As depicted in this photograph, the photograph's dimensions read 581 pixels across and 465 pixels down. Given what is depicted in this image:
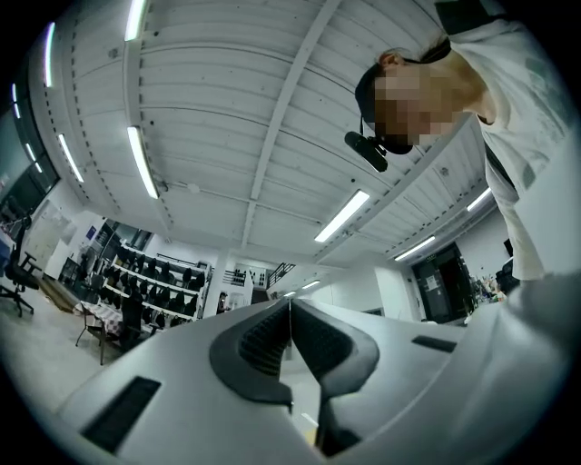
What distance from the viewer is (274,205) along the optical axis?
2.40 metres

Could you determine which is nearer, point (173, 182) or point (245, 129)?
point (245, 129)

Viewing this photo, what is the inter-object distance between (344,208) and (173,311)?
3122mm

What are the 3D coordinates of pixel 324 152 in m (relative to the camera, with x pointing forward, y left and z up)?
(1.614, -0.453, 1.045)

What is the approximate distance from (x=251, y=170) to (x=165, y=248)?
810.1 centimetres

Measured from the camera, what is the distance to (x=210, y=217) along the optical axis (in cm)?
267.3

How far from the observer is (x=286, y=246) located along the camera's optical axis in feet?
11.59

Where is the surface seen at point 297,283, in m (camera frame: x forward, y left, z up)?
(6.072, -0.350, -2.363)

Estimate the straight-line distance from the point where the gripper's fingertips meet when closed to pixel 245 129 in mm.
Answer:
1895

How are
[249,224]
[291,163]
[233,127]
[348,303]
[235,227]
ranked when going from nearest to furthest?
1. [233,127]
2. [291,163]
3. [249,224]
4. [235,227]
5. [348,303]

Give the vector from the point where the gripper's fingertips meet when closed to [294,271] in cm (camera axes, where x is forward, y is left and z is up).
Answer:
(491.4, -17.6, -139.8)

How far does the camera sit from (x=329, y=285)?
472.9cm

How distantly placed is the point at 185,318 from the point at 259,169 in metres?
2.53

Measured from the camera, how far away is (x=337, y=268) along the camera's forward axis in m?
4.10

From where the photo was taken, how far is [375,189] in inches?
80.12

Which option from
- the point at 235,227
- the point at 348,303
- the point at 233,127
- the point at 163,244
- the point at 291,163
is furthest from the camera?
the point at 163,244

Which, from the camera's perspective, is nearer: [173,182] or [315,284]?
[173,182]

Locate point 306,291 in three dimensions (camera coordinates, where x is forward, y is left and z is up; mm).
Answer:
(5924, -758, -2710)

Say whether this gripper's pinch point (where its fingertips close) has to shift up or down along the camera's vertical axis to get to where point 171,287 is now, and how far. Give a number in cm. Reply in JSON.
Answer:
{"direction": "down", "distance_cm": 89.1}

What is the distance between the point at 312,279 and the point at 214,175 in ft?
16.64

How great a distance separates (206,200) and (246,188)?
2.823 ft

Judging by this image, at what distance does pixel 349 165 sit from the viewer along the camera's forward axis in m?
1.75

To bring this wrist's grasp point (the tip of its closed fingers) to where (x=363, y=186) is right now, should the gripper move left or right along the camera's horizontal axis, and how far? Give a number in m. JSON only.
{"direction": "right", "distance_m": 1.188}

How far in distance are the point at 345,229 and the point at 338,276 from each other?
2.37 metres

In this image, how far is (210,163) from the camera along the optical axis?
1.71 m

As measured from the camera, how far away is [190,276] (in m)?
2.08

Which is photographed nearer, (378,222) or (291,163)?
(291,163)
